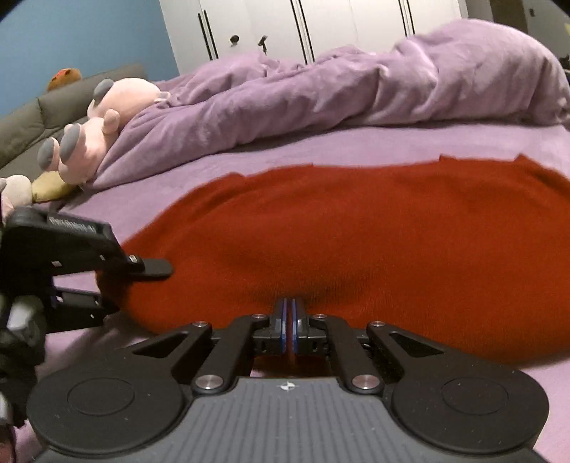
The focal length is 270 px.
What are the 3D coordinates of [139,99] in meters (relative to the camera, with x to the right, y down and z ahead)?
(-0.457, -0.440, 0.641)

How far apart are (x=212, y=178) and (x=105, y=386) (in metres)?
0.41

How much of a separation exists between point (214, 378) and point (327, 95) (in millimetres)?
492

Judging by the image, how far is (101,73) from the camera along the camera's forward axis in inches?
42.54

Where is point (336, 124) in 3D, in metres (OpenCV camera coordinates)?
(0.094, -0.228, 0.473)

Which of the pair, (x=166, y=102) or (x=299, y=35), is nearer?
(x=166, y=102)

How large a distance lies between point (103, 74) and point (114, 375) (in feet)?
5.99

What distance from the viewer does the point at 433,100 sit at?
0.39 m

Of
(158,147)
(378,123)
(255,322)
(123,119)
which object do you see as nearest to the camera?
(255,322)

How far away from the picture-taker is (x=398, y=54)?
1.606 ft

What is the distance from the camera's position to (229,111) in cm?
47.8

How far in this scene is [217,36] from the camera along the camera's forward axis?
5.429 feet

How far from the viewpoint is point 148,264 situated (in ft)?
0.61

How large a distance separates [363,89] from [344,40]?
1635mm

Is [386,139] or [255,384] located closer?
[255,384]

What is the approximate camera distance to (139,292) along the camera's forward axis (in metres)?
0.17

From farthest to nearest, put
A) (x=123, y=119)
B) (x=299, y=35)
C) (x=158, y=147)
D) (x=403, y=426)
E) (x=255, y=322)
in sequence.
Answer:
(x=299, y=35) > (x=123, y=119) > (x=158, y=147) > (x=255, y=322) > (x=403, y=426)

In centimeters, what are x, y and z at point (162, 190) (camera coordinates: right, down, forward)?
(-23.2, -9.7, 44.8)

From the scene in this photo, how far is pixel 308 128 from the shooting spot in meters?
0.49

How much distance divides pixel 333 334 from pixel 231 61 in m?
0.88

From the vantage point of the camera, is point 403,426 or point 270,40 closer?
point 403,426

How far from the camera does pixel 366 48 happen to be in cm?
149.8

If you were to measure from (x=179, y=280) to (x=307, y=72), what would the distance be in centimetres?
47.5
